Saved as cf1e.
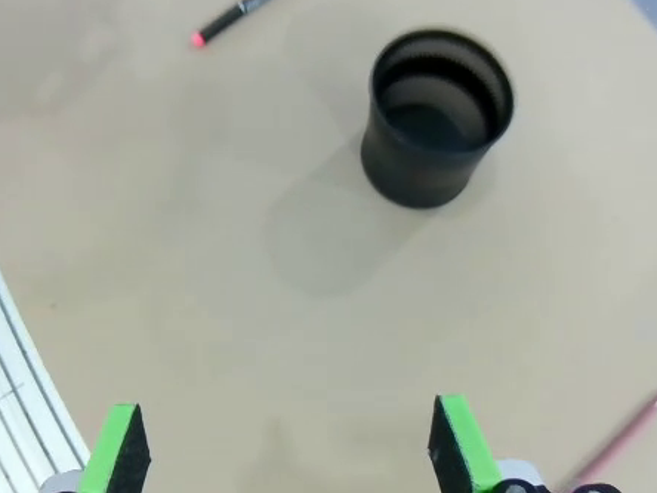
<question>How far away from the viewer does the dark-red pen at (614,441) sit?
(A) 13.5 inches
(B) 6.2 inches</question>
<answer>A</answer>
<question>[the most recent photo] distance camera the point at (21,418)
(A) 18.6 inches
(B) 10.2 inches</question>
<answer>A</answer>
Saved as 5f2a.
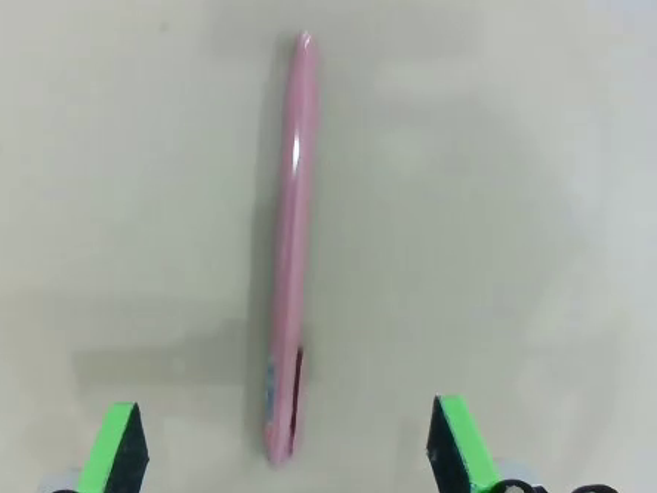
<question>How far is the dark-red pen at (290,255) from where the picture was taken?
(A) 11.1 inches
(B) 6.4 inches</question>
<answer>B</answer>
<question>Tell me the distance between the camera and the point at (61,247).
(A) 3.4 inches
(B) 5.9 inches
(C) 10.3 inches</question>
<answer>B</answer>
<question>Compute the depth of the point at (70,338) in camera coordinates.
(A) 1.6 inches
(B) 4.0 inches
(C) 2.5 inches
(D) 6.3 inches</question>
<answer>D</answer>
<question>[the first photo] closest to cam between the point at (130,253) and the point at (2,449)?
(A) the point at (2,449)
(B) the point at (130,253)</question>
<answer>B</answer>
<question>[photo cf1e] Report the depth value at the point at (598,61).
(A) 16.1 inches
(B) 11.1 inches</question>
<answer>A</answer>
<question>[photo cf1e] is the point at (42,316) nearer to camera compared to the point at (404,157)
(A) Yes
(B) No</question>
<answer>B</answer>
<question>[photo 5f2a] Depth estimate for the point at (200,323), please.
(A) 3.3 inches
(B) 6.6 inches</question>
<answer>B</answer>
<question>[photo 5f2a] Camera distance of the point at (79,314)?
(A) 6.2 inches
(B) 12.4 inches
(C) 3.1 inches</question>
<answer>A</answer>
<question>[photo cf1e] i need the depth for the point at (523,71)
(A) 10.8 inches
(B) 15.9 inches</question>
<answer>B</answer>
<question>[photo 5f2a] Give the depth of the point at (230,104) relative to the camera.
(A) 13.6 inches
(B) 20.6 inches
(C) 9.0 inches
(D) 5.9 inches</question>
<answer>D</answer>
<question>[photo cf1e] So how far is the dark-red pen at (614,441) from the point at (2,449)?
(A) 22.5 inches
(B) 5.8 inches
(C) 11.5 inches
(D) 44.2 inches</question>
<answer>A</answer>
